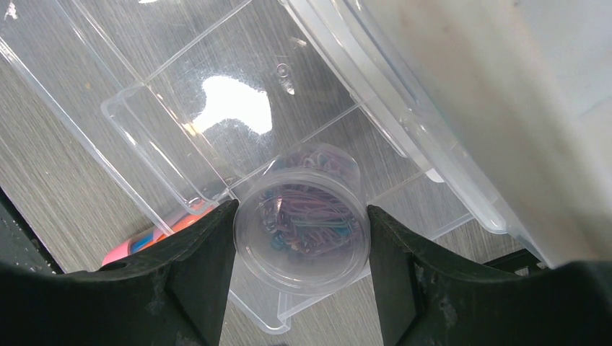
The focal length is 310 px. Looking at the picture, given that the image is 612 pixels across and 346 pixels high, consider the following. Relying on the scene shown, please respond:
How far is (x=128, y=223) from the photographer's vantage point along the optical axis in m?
0.294

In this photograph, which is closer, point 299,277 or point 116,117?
point 299,277

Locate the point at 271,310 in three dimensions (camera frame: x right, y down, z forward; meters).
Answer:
(-0.037, 0.142, 0.323)

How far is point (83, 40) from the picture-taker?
0.799 feet

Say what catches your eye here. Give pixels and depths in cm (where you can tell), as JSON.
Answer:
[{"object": "table", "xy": [43, 166], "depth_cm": 27.5}, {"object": "clear drawer", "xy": [216, 109]}]

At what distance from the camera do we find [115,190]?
11.16 inches

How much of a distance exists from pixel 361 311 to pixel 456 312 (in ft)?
1.006

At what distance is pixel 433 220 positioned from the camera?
0.296 meters

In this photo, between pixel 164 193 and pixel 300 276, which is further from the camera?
pixel 164 193

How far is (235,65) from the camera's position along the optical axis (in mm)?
251

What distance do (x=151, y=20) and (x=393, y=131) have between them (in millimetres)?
214

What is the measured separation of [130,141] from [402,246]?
10.20 inches

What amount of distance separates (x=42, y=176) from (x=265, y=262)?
26.6 centimetres

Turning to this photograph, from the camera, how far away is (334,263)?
0.134m

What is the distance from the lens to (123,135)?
0.878 ft

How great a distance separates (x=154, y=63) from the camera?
249 mm

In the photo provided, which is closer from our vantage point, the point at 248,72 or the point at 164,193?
the point at 248,72

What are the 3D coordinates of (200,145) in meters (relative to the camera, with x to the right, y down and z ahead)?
(-0.093, -0.025, 0.271)
